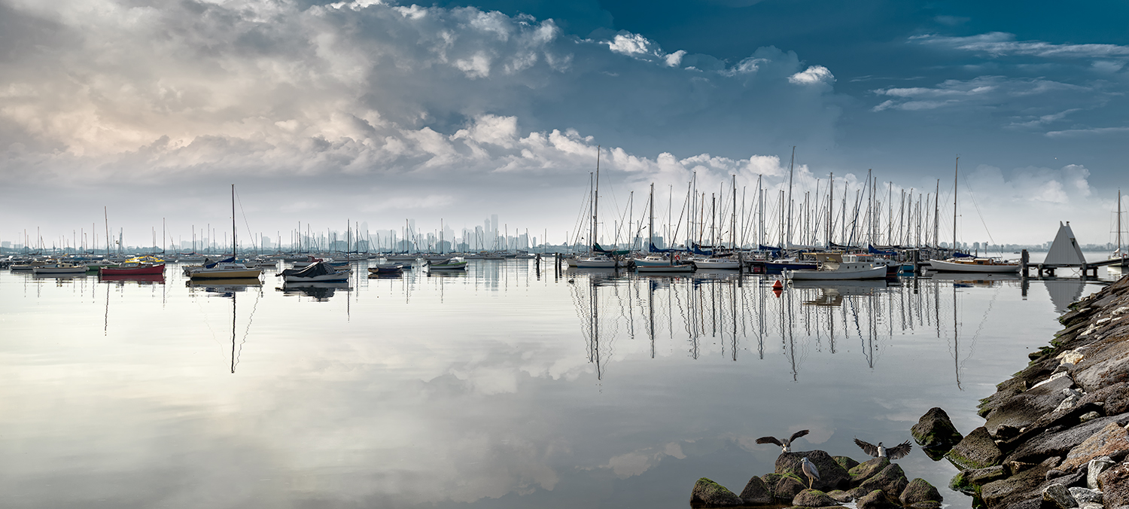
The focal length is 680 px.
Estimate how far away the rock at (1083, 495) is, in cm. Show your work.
Edges: (1068, 490), (1102, 495)
True size ~ 40.1 cm
Apparent size = sqrt((1102 - 1068)**2 + (495 - 490)**2) = 34 px
Distance = focal length * true size / apparent size = 680 * 40.1 / 34 = 802.0 cm
